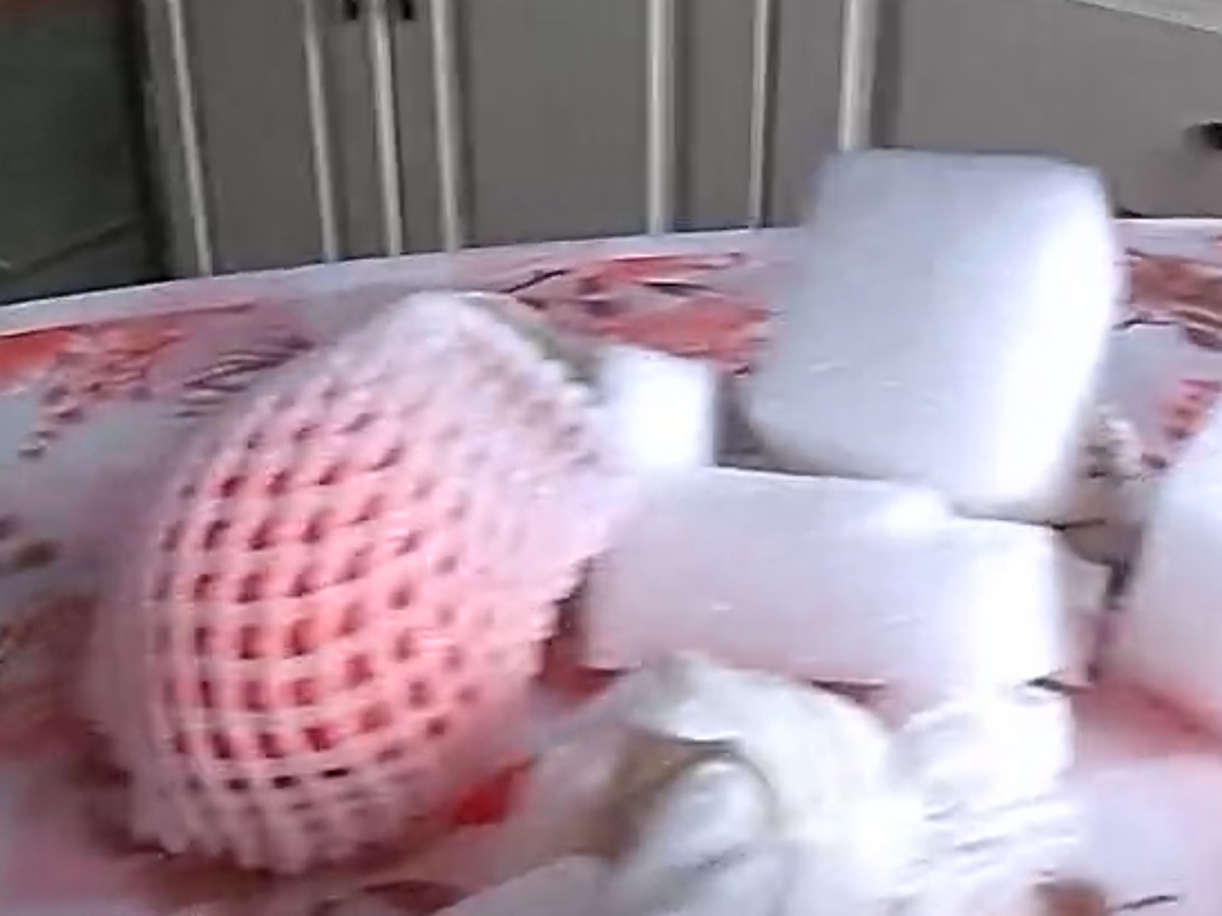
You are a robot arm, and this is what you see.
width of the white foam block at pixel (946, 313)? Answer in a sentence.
The span of the white foam block at pixel (946, 313) from edge to edge is 6.7 cm.

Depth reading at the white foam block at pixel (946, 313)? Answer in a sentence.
Seen from the camera, the white foam block at pixel (946, 313) lies at a depth of 26.0 cm.

